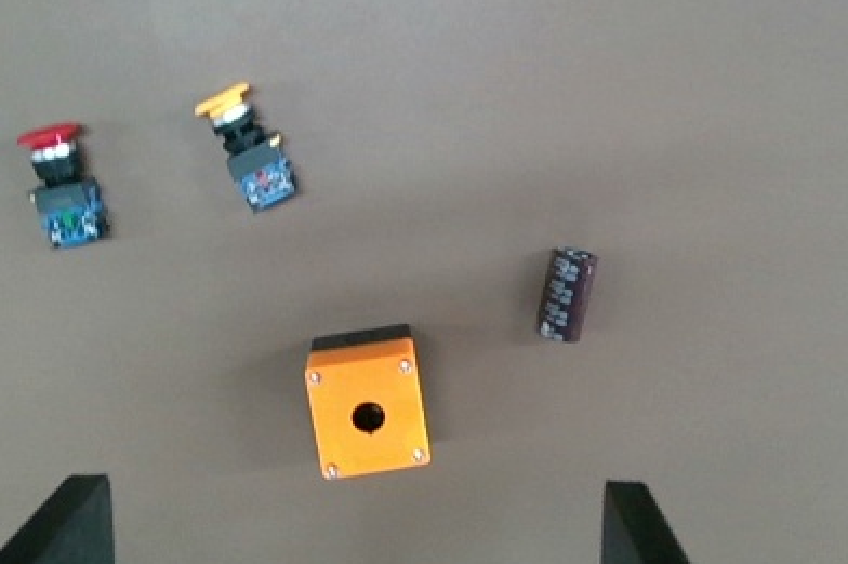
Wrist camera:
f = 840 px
The gap between the jaw tips and the orange box at (360, 372) is about 15 in.
